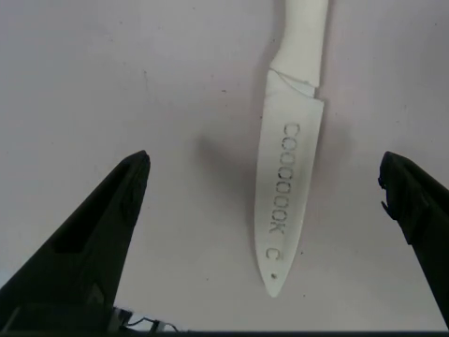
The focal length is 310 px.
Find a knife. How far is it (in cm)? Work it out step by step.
Pixel: (292, 109)
Opposite edges: (259, 144), (316, 150)
Span in pixels = sqrt((316 - 259)**2 + (150 - 144)**2) = 57 px
Physical span ~ 2.8 cm
Depth = focal length * physical span / span in pixels = 310 * 2.8 / 57 = 15.2 cm
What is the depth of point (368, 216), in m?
0.162
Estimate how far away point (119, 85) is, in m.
0.162
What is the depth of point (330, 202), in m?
0.163
